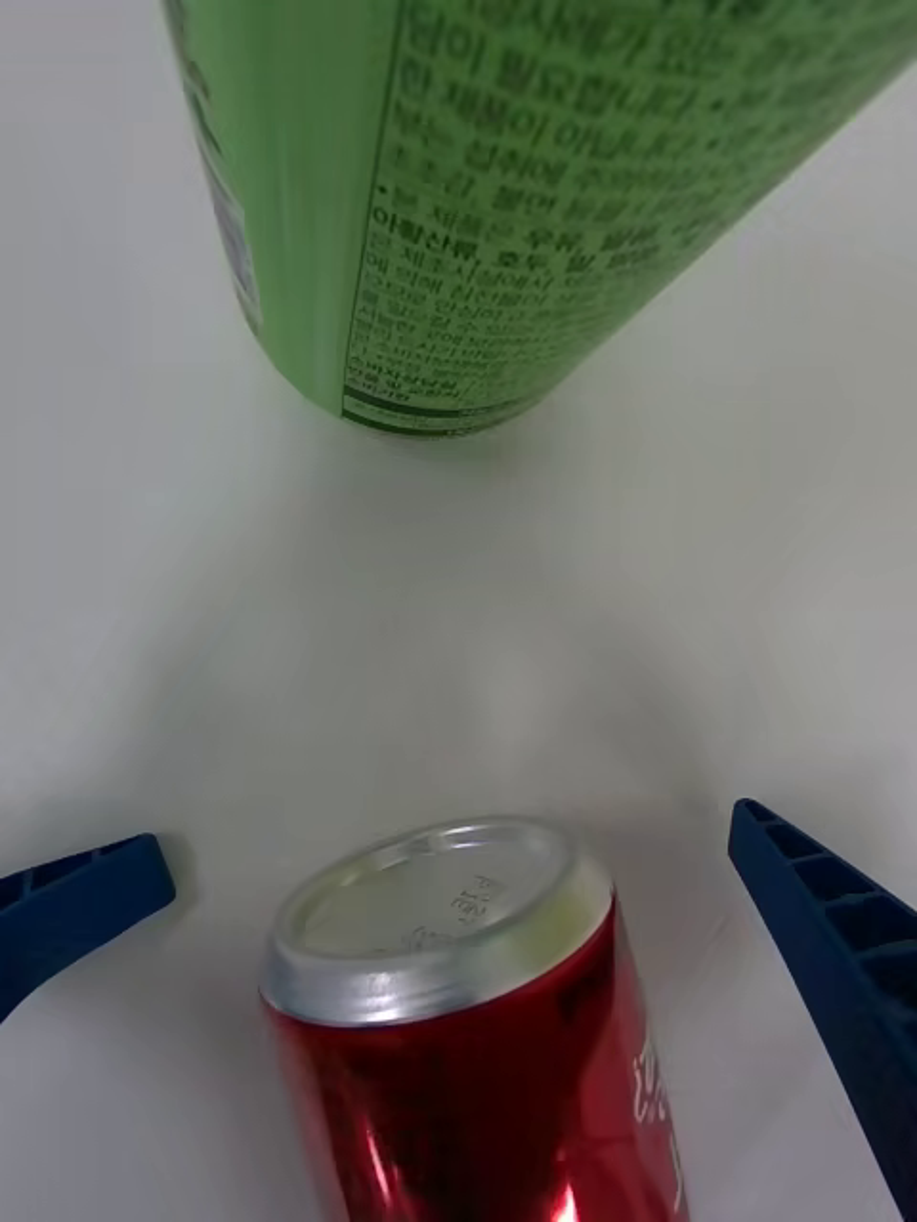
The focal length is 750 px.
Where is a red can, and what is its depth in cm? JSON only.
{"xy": [461, 1049], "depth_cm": 8.4}
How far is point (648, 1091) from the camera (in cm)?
9.8
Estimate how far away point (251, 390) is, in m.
0.13
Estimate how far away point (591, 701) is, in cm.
14.2
